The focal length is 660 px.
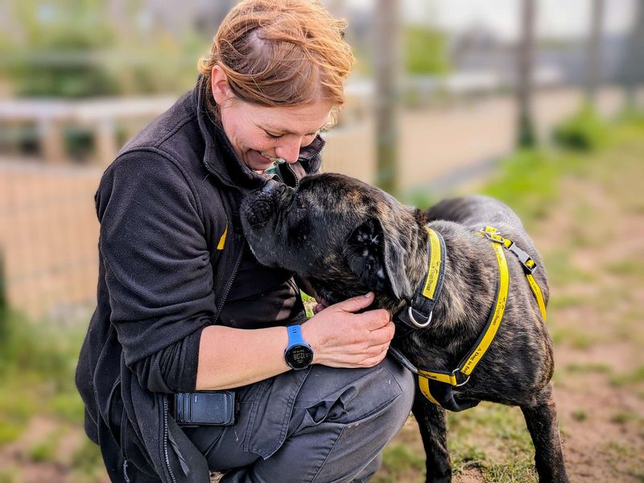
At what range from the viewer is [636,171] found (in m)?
11.1

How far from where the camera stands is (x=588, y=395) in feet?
14.0

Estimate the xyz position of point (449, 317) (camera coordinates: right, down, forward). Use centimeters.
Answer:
(51, 30, 263)

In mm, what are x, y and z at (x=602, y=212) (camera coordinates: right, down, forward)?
(3710, -389, 8734)

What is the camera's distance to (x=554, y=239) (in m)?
7.54

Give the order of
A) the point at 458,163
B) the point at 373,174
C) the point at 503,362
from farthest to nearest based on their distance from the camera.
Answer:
the point at 458,163 → the point at 373,174 → the point at 503,362

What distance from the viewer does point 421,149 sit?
1011 cm

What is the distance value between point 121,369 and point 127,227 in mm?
553

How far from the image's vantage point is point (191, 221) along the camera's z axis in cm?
234

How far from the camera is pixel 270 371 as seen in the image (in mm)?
2416

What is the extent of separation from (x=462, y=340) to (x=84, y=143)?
788 cm

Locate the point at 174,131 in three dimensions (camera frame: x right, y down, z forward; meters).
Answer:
(-0.54, -0.40, 2.42)

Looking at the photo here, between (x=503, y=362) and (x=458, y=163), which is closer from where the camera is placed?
(x=503, y=362)

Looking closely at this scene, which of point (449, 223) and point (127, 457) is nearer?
point (127, 457)

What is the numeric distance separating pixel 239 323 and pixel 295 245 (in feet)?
1.27

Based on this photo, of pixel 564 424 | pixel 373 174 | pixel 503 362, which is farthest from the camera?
pixel 373 174

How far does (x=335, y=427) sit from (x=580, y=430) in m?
1.87

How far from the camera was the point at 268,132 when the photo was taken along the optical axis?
246 cm

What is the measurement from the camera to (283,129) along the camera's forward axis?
96.5 inches

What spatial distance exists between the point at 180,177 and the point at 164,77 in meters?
10.2

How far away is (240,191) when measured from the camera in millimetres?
2600

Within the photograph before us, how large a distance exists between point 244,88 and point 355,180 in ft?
2.03

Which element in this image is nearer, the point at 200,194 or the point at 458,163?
the point at 200,194
